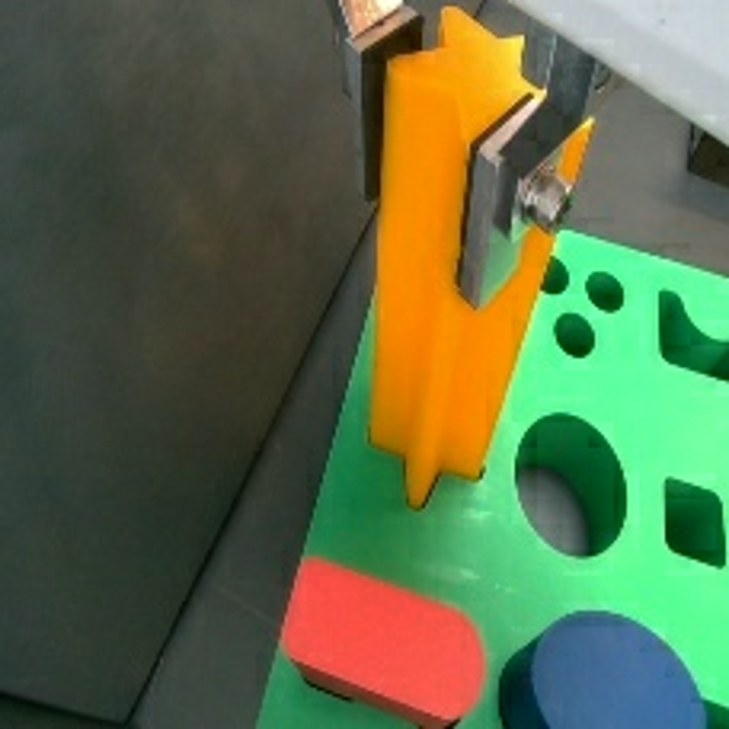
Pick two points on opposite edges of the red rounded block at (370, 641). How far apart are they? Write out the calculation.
True size ≈ 6.8 cm
Edge pixels: (288, 610), (482, 683)
Size in the image = sqrt((482 - 288)^2 + (683 - 610)^2) = 207 px
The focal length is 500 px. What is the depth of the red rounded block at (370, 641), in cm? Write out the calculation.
Distance = focal length * true size / size in the image = 500 * 6.8 / 207 = 16.4 cm
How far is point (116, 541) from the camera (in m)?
0.227
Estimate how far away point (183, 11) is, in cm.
26.7
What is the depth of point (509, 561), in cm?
20.4
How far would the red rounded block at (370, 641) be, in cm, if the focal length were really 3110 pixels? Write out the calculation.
Distance = focal length * true size / size in the image = 3110 * 6.8 / 207 = 102.2 cm
